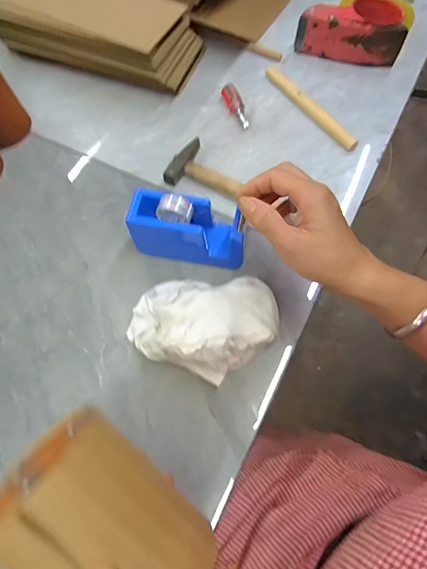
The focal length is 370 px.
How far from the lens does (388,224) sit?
1.162 m

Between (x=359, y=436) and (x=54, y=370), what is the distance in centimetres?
91.8

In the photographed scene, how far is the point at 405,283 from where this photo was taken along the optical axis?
0.311 metres

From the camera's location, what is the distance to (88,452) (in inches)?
7.31

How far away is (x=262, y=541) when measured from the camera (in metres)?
0.367

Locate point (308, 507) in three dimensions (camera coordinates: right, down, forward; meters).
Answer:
(0.099, 0.232, 0.387)

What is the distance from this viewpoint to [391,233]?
3.778 ft

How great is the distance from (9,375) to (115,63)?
1.413ft

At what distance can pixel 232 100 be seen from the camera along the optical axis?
1.714 feet

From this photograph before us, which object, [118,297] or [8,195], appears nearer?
[118,297]

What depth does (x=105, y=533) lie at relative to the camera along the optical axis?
0.178m

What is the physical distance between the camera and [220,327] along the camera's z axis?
375 millimetres

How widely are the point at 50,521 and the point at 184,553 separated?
0.075 metres

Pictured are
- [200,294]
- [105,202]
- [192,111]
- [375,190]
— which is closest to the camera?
[200,294]

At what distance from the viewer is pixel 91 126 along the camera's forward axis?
0.530 metres

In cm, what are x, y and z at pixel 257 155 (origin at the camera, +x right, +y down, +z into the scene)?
(5.9, -17.5, 50.4)

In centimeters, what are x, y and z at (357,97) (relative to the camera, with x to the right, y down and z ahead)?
(21.1, -27.4, 54.5)

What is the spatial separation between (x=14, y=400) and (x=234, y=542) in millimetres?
278

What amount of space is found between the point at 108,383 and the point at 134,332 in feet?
0.199

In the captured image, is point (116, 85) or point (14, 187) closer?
point (14, 187)

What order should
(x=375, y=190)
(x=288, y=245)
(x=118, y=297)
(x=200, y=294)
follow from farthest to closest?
1. (x=375, y=190)
2. (x=118, y=297)
3. (x=200, y=294)
4. (x=288, y=245)

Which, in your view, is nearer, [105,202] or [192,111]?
[105,202]

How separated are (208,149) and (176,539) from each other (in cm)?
45.3
